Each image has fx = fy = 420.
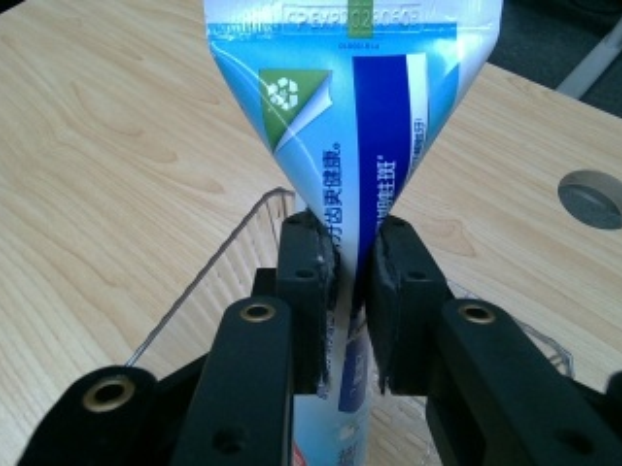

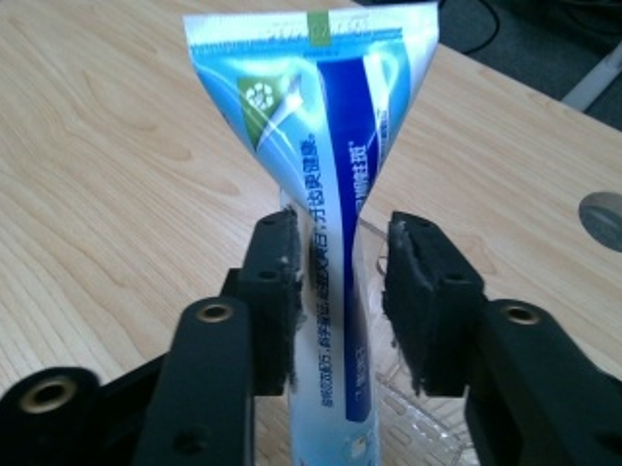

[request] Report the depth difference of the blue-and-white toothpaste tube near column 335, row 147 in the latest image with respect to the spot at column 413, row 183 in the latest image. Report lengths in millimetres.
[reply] -212
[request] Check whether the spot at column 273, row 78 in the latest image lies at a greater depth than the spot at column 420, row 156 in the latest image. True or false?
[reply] false
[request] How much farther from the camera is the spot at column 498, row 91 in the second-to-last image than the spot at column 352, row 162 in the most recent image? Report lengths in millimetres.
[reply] 255
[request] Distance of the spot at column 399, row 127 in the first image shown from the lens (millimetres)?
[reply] 82
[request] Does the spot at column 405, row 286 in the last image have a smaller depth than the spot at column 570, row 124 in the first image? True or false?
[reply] true
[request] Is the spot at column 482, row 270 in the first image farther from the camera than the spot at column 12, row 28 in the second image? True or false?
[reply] false
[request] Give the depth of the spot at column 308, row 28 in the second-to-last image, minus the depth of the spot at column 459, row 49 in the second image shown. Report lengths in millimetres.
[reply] -1295
